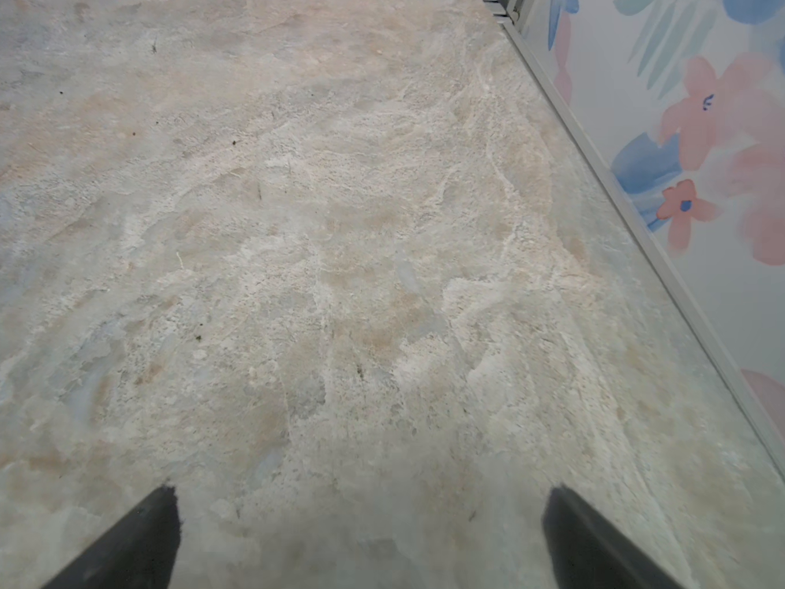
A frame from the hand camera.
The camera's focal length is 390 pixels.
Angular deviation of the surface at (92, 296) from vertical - 90 degrees
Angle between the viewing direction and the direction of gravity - 32 degrees
